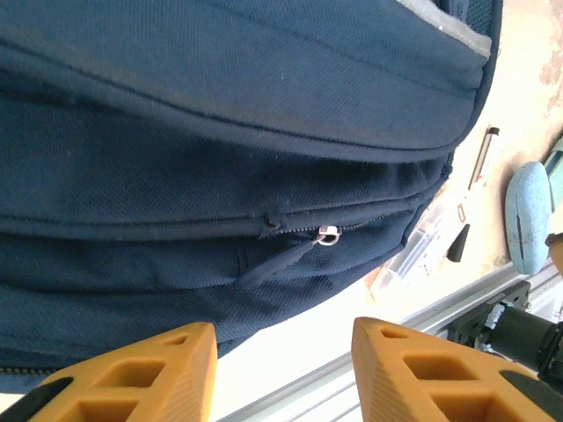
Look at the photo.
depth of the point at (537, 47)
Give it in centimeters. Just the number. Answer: 38
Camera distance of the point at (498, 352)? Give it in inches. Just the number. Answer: 16
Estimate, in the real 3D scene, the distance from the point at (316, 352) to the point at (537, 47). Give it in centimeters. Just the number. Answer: 40
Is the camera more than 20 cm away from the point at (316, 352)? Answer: yes
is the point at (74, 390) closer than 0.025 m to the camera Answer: no
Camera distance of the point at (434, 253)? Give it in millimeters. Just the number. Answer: 304
